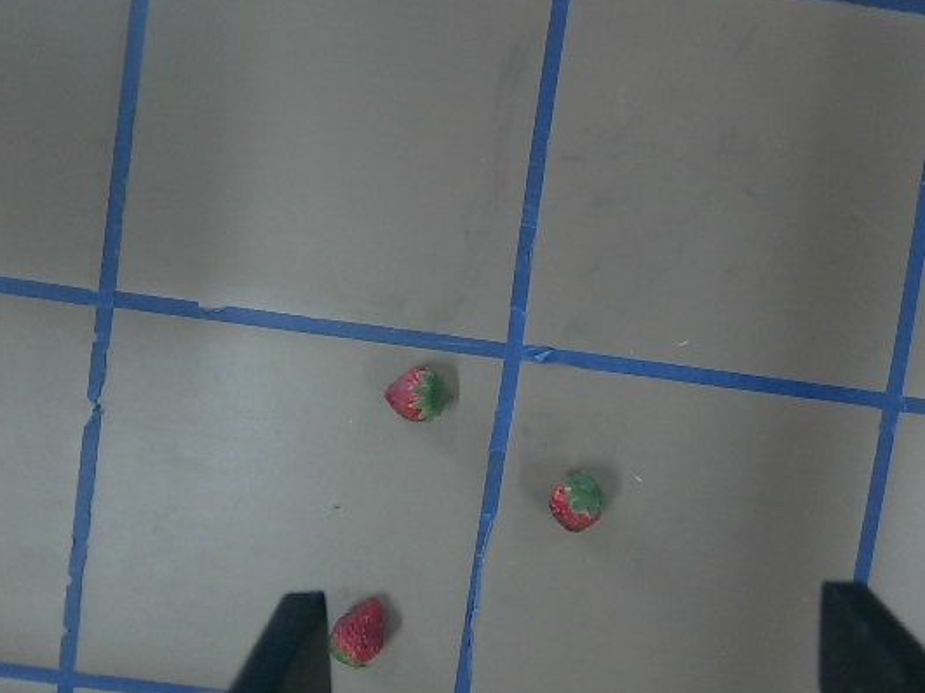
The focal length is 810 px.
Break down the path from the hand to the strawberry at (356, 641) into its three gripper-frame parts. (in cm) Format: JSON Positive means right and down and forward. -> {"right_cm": -10.5, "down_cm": 16.8, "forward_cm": 29.9}
